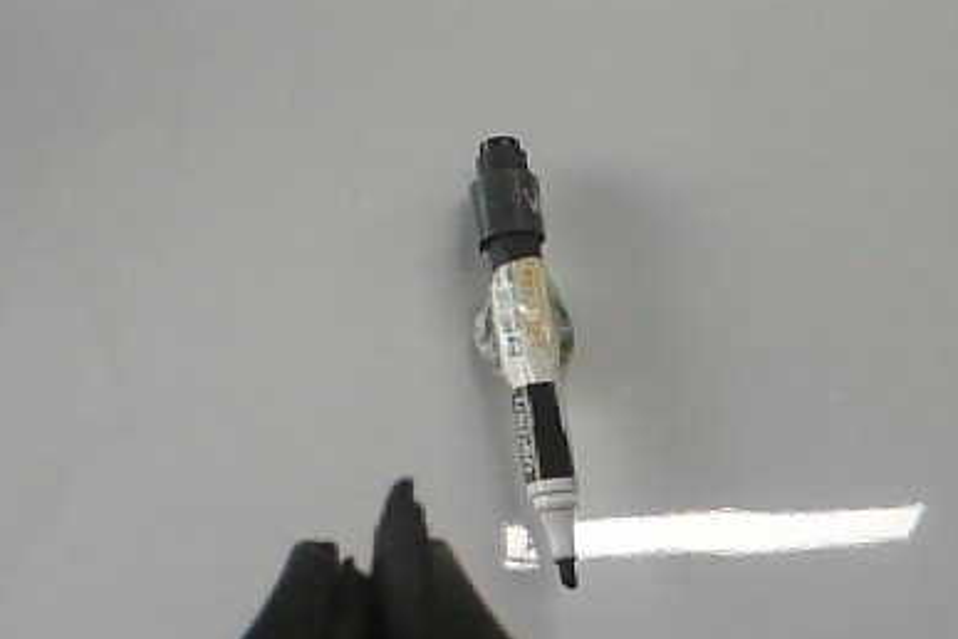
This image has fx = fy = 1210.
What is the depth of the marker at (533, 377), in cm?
35.8
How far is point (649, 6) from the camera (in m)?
0.403
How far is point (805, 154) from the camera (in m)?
0.386
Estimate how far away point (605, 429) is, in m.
0.366
